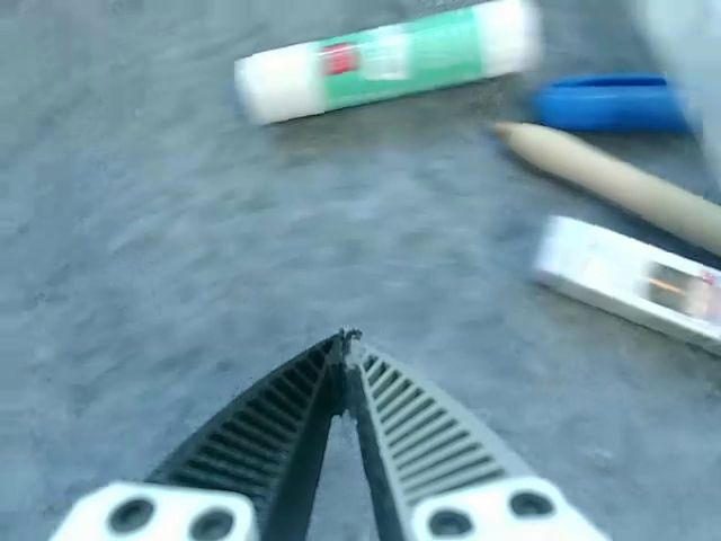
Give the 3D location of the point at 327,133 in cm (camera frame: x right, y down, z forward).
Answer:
(-1.1, -4.2, 16.0)

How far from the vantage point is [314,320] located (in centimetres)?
14.9

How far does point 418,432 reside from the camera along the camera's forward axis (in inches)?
3.72

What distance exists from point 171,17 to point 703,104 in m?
0.171

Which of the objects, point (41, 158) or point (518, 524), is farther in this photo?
point (41, 158)

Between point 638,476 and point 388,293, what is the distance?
0.081 m

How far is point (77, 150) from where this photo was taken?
6.75 inches

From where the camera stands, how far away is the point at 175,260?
15.9cm

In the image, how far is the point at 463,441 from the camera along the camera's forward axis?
0.298 feet

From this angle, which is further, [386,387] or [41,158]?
[41,158]

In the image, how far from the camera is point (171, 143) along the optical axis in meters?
0.166

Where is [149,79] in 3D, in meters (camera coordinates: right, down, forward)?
(-0.071, -0.063, 0.172)

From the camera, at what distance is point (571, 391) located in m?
0.139

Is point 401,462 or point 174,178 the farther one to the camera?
point 174,178

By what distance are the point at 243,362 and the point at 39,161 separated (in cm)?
10.0

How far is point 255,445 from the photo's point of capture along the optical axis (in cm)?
9.2

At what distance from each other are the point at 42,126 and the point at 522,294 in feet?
0.550

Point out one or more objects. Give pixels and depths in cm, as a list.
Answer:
- small white box (631, 283): 13.6 cm
- blue cap (608, 104): 14.8 cm
- tan pencil (631, 186): 14.3 cm
- glue stick (389, 54): 15.2 cm
